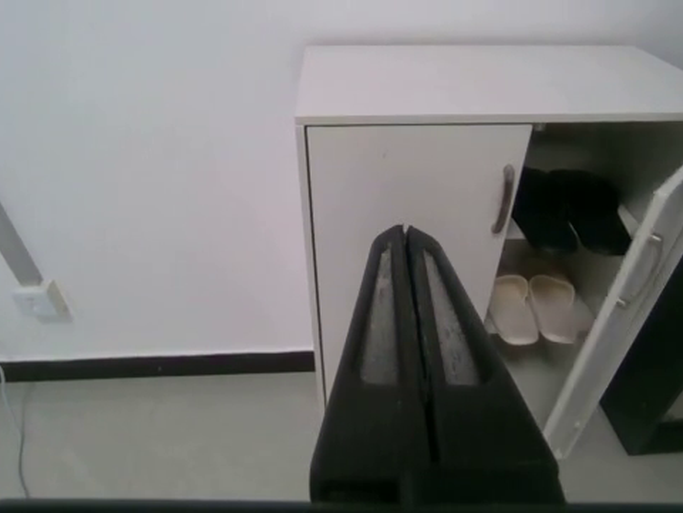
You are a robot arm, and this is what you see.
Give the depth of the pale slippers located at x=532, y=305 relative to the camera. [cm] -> 78.3 cm
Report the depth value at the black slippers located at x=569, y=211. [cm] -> 65.9 cm
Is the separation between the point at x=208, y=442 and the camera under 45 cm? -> nope
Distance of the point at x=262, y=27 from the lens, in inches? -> 25.5 in
